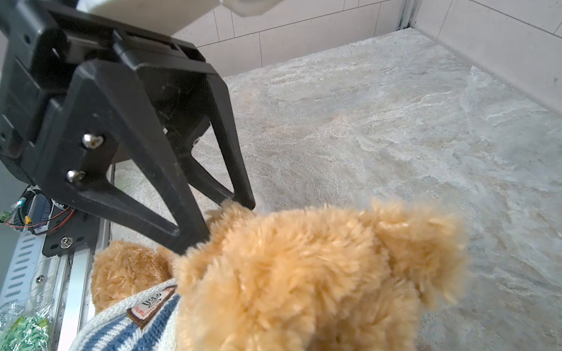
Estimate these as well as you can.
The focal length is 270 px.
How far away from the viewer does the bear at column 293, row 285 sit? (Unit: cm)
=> approx. 7.4 cm
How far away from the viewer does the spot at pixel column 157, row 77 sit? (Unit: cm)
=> approx. 12.0 cm
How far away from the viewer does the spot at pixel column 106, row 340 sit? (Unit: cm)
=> approx. 9.3 cm
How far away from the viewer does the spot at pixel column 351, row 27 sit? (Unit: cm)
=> approx. 72.3 cm
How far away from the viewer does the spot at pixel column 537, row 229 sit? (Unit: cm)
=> approx. 35.1 cm
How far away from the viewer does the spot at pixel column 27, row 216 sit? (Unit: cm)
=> approx. 34.6 cm
